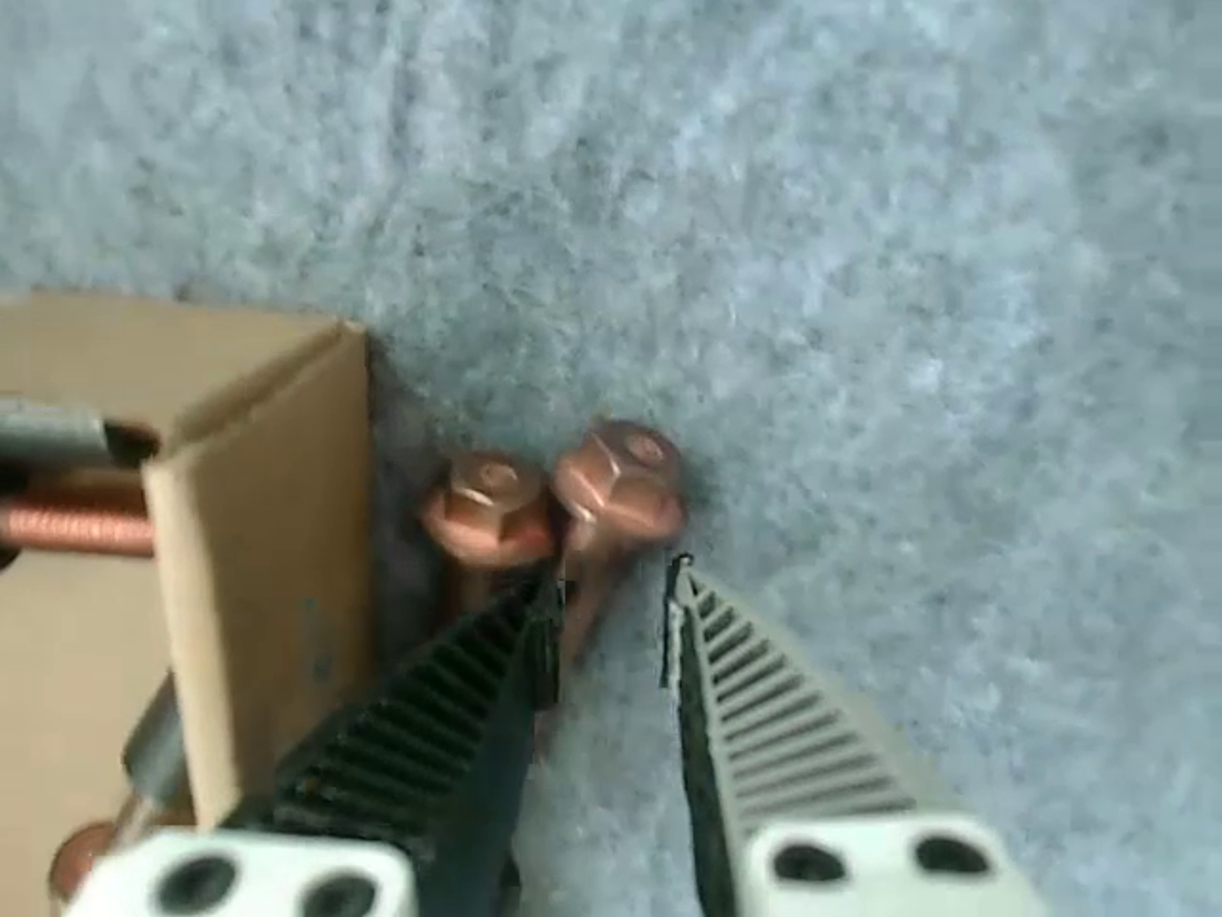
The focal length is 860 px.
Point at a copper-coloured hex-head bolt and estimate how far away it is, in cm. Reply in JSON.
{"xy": [485, 514], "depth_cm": 11.7}
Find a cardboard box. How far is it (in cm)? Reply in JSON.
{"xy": [252, 597], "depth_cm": 9.2}
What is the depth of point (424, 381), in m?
0.126
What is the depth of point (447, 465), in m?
0.129
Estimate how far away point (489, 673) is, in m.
0.108
